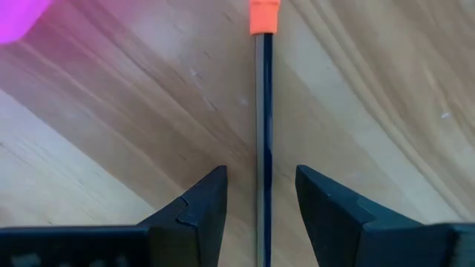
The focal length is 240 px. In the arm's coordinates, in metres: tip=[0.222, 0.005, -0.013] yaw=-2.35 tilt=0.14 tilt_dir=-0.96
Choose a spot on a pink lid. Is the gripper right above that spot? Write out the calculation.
Pink lid: at (20, 11)
Going straight down, the gripper lands at: (263, 172)
Gap right in the picture ≈ -0.093 m
Gap up in the picture ≈ 0.067 m
Picture right, in the arm's axes = (cos(yaw), sin(yaw)) = (cos(-2.35), sin(-2.35)) = (-0.703, -0.711)
Picture up, in the arm's axes = (-sin(yaw), cos(yaw)) = (0.711, -0.703)
Move = gap right × picture right + gap up × picture up = -0.093 × (-0.703, -0.711) + 0.067 × (0.711, -0.703) = (0.113, 0.019) m
New position = tip + move = (0.222, 0.005) + (0.113, 0.019) = (0.335, 0.024) m
Length of the move = √(0.113² + 0.019²) = 0.115 m
Lined up (within 0.02 m)? 0.115 ≥ 0.02, so no
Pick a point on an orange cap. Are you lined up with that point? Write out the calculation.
Orange cap: at (260, 14)
Going straight down, the gripper lands at: (263, 172)
Gap right in the picture ≈ -0.003 m
Gap up in the picture ≈ 0.067 m
Picture right, in the arm's axes = (cos(yaw), sin(yaw)) = (cos(-2.35), sin(-2.35)) = (-0.703, -0.711)
Picture up, in the arm's axes = (-sin(yaw), cos(yaw)) = (0.711, -0.703)
Move = gap right × picture right + gap up × picture up = -0.003 × (-0.703, -0.711) + 0.067 × (0.711, -0.703) = (0.050, -0.045) m
New position = tip + move = (0.222, 0.005) + (0.050, -0.045) = (0.272, -0.040) m
Length of the move = √(0.050² + (-0.045)²) = 0.067 m
Lined up (within 0.02 m)? 0.067 ≥ 0.02, so no
